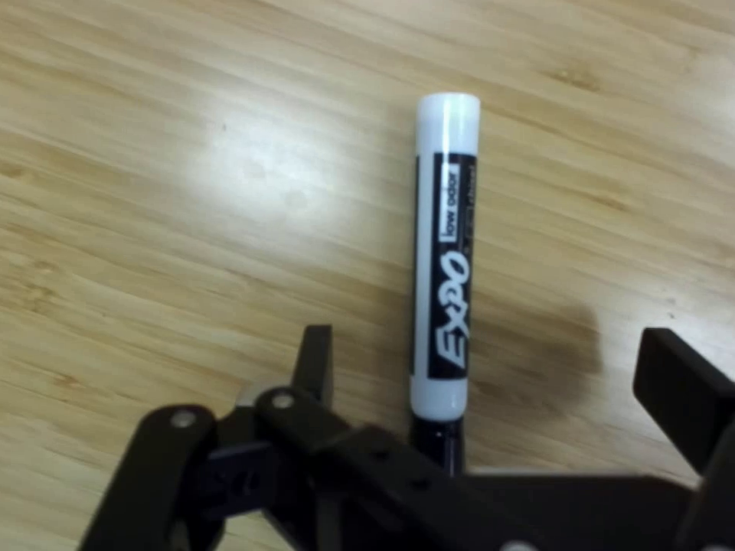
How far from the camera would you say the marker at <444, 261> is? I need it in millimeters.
Around 144mm.
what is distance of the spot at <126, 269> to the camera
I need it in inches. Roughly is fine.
Around 7in.
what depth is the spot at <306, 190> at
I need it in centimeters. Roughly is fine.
Around 17cm.
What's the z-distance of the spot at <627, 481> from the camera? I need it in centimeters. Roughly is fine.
Around 9cm.
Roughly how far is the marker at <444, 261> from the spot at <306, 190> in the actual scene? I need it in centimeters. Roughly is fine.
Around 5cm.
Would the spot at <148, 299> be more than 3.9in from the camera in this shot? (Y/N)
Y.
